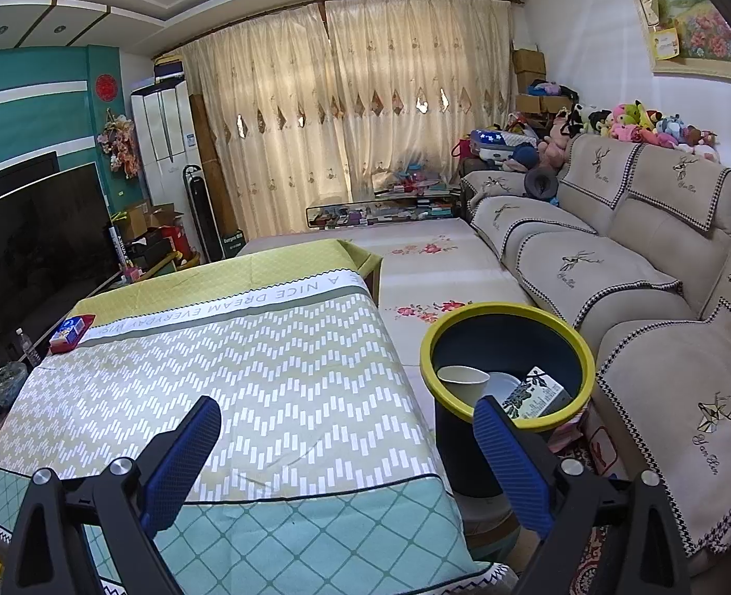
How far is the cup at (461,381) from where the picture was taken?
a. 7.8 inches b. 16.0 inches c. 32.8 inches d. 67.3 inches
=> b
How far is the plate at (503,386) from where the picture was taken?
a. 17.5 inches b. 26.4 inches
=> a
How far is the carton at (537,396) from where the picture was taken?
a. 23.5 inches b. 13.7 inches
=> b
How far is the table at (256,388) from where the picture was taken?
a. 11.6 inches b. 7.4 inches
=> a
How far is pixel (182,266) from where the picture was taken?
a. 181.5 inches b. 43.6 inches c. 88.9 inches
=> c
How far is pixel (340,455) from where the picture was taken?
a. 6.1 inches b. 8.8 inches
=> b
